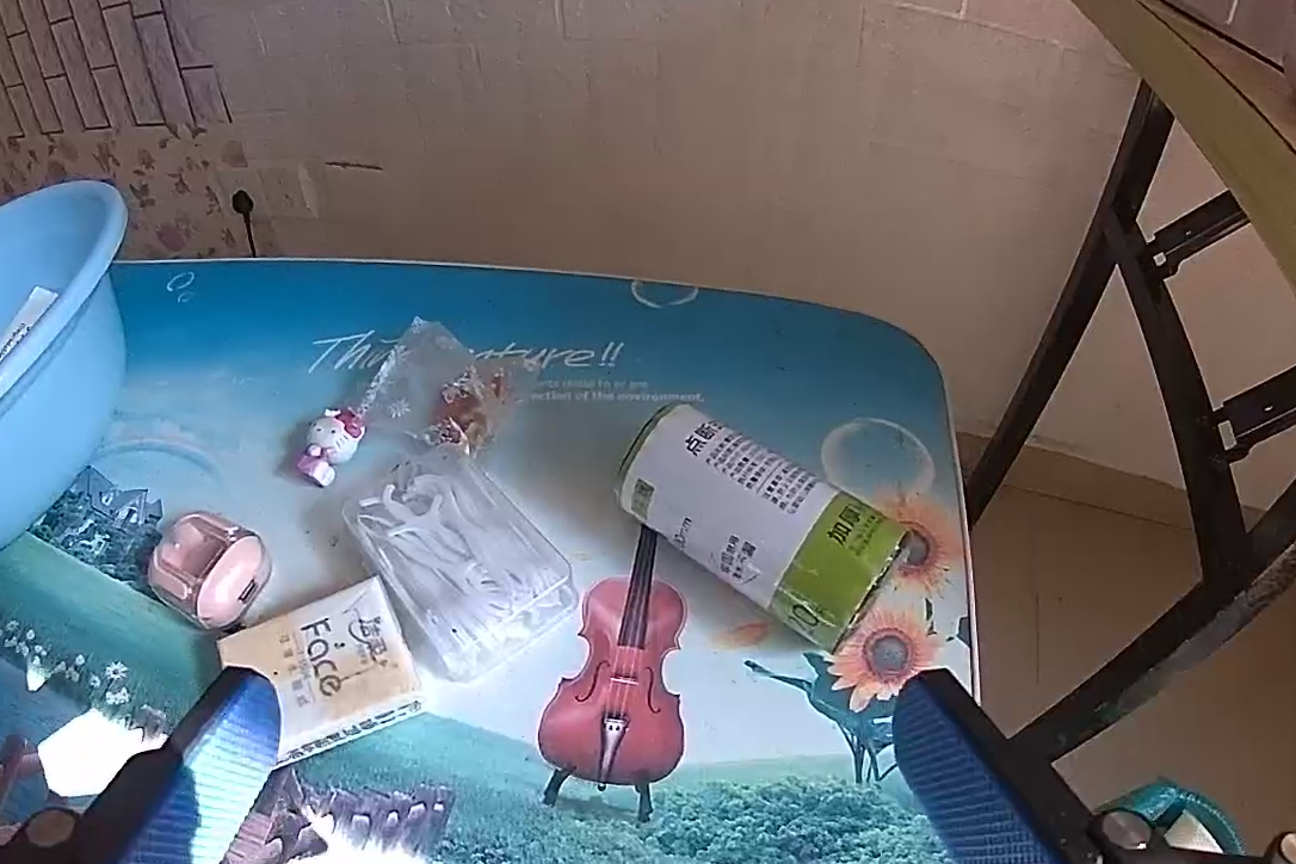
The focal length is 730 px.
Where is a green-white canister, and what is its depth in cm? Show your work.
Location: (798, 545)
Opposite edges: (717, 574), (789, 460)
Apparent span = sqrt((789 - 717)**2 + (574 - 460)**2) = 135 px
Actual span ~ 4.4 cm
Distance from the camera = focal length * actual span / apparent span = 730 * 4.4 / 135 = 23.8 cm
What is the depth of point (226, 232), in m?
1.05
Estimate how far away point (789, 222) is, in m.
0.76
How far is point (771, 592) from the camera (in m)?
0.23
